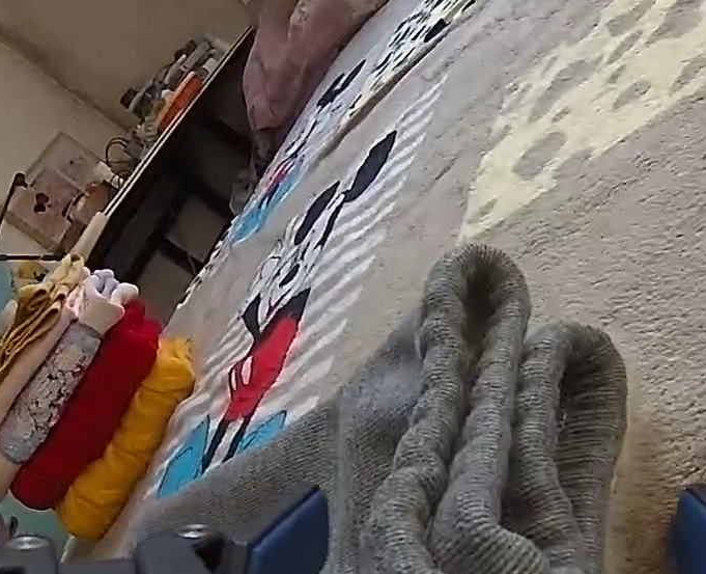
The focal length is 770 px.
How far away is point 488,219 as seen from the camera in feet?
1.051

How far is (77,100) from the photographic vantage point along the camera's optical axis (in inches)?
97.80

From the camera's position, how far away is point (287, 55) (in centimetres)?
155.9

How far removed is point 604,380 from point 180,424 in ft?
1.690

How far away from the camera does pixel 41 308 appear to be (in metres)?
0.625

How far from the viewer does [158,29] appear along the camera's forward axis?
2.211m

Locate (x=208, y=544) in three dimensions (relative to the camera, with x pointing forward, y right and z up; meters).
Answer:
(0.097, -0.020, -0.033)

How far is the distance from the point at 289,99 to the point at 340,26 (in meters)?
0.226

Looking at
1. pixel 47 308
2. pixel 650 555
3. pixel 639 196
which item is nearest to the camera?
pixel 650 555

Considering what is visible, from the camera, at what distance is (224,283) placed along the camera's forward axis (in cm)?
89.0

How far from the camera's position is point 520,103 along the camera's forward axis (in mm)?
382

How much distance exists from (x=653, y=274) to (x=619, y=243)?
0.027m

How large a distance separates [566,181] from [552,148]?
39mm

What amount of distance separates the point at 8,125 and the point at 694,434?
2.540 meters

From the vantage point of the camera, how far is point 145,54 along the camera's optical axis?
2.292m

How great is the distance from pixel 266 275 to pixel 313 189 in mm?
111

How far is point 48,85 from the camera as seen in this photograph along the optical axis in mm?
2447

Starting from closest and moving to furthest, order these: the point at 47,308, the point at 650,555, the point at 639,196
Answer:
1. the point at 650,555
2. the point at 639,196
3. the point at 47,308

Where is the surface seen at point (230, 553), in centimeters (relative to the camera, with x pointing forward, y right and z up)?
(9.8, -1.7, -3.5)

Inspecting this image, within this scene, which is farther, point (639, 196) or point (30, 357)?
point (30, 357)

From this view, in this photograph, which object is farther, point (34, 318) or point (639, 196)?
point (34, 318)

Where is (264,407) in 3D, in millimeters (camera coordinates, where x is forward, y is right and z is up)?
(434, -51, -67)
